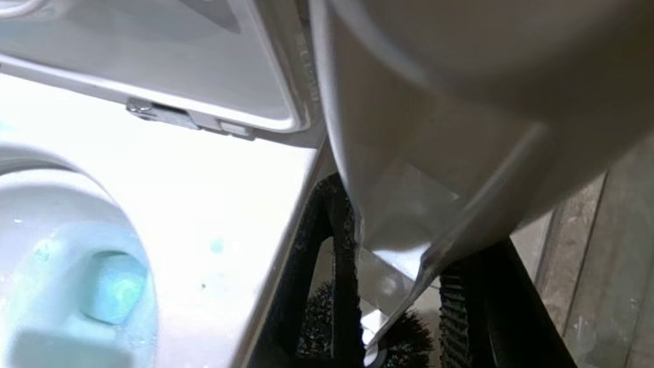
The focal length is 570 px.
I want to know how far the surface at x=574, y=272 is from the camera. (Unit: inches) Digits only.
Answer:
29.0
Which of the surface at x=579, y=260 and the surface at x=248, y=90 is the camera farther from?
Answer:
surface at x=579, y=260
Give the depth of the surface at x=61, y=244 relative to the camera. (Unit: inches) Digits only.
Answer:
23.4
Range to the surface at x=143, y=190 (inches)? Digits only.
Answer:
17.1
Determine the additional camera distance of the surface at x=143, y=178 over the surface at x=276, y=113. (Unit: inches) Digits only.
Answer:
2.4
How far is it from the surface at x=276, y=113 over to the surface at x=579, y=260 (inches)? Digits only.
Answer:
21.1
